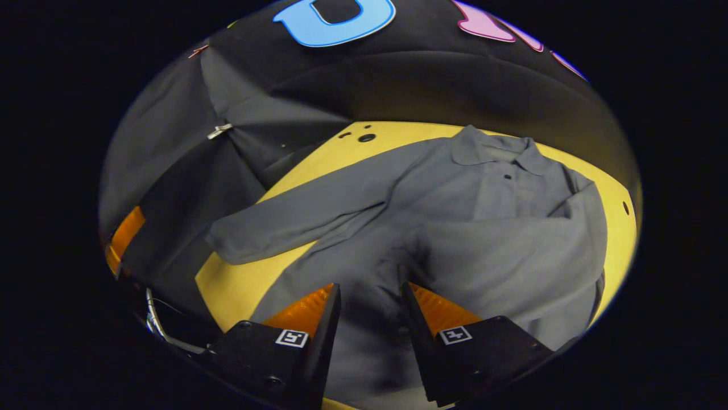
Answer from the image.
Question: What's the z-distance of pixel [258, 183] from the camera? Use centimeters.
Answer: Roughly 68.0 centimeters from the viewpoint.

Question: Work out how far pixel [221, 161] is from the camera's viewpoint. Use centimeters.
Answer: 54.3 centimeters, roughly.

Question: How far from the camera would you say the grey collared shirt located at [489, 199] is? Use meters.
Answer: Around 0.240 meters.

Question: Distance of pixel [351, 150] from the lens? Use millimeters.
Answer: Somewhere near 454 millimeters.

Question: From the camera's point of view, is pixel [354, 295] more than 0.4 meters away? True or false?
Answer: False.

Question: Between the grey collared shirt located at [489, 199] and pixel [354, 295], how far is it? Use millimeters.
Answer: It's about 255 millimeters.

